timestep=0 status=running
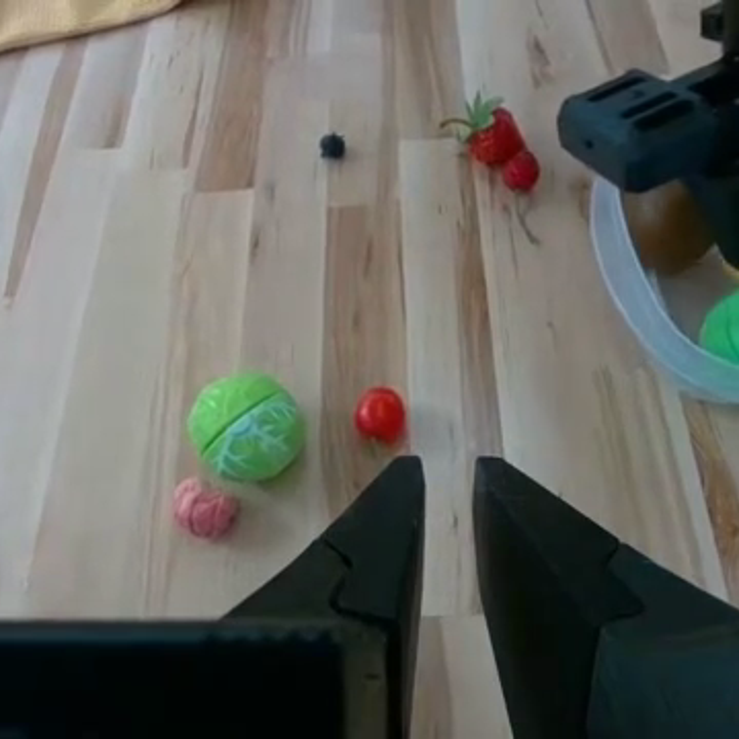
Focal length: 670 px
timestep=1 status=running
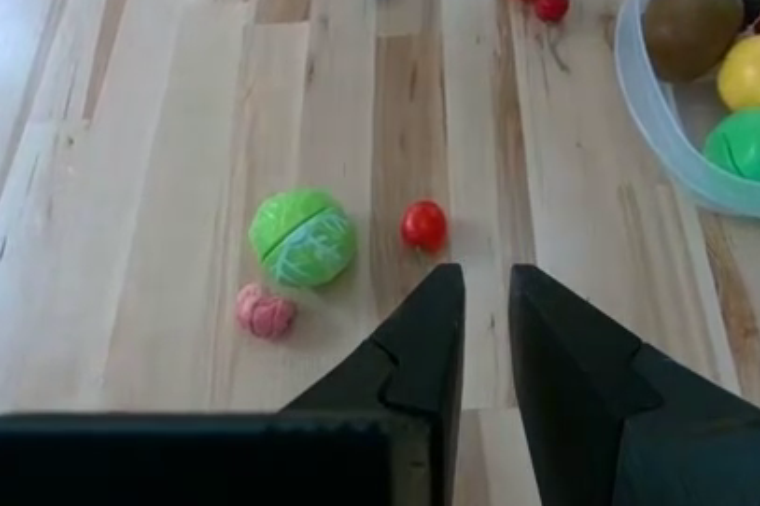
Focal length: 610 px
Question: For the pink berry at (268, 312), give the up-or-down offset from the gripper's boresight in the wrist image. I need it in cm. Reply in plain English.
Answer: 9.7 centimeters down.

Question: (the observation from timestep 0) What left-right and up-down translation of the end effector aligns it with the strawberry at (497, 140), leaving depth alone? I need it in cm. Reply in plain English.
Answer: Go 4.4 centimeters right and 5.2 centimeters up.

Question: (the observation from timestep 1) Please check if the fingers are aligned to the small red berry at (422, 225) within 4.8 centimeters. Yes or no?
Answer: No

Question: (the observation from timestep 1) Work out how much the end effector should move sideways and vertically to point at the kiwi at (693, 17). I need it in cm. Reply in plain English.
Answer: Jog 12.1 centimeters right and 3.3 centimeters up.

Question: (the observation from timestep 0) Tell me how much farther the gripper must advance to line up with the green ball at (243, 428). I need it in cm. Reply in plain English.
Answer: It's 15.8 centimeters.

